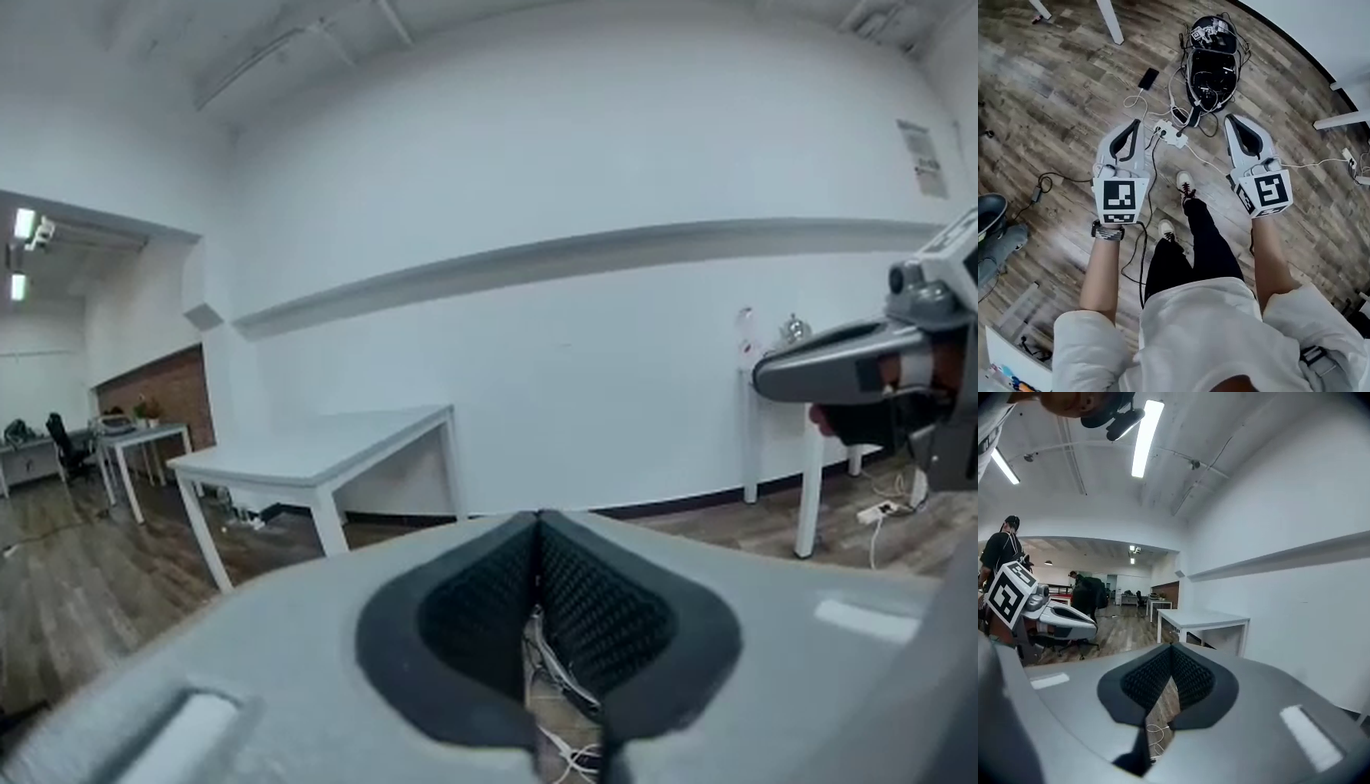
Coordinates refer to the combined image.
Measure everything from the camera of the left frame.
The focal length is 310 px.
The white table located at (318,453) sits 3.4 ft from the camera.
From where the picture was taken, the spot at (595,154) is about 3.9 ft away.
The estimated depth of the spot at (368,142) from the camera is 5.0 ft.
